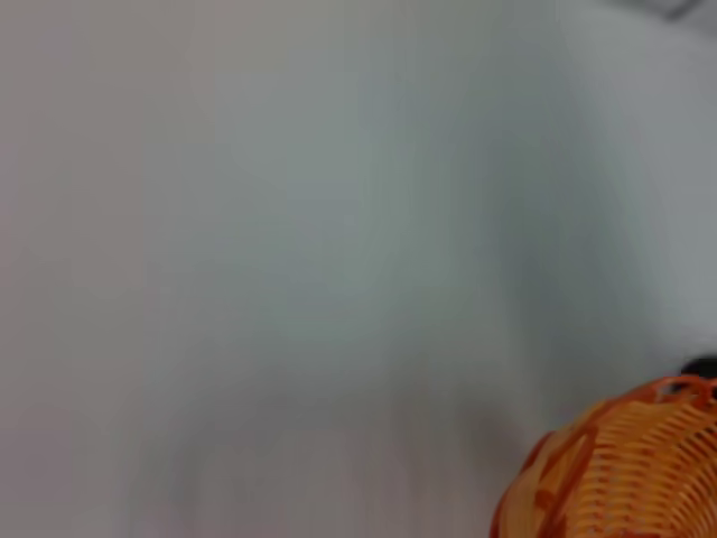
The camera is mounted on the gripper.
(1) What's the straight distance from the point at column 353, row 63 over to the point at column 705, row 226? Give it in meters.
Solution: 0.262 m
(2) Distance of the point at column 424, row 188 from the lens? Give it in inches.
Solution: 13.3 in
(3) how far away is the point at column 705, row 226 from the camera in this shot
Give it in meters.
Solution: 0.447 m
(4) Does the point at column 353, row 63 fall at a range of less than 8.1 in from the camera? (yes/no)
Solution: no
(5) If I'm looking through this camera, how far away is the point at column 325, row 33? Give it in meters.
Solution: 0.333 m
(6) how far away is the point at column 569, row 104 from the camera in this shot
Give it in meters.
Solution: 0.409 m
